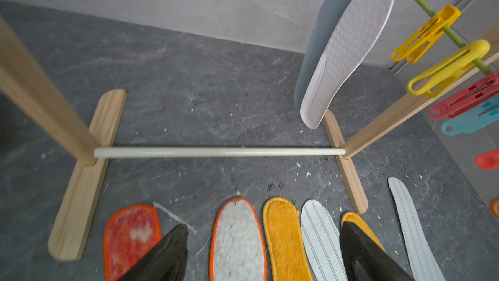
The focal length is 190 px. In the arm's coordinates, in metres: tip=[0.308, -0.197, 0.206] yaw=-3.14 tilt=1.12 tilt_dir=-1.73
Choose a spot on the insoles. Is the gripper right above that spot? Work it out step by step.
Insoles: pixel (239, 249)
Where the gripper would land: (220, 261)
Offset right in the image ≈ 0.022 m
Offset up in the image ≈ 0.014 m
Image right, in the arm's axes = (cos(yaw), sin(yaw)) = (cos(-3.14), sin(-3.14)) = (-1.000, -0.002)
Image up, in the arm's axes = (-sin(yaw), cos(yaw)) = (0.002, -1.000)
Move = offset right × image right + offset up × image up = 0.022 × (-1.000, -0.002) + 0.014 × (0.002, -1.000) = (-0.022, -0.014) m
Goal = tip + move = (0.308, -0.197) + (-0.022, -0.014) = (0.286, -0.211) m
Distance to move = √((-0.022)² + (-0.014)²) = 0.026 m
Lined up (within 0.02 m)? 0.026 ≥ 0.02, so no
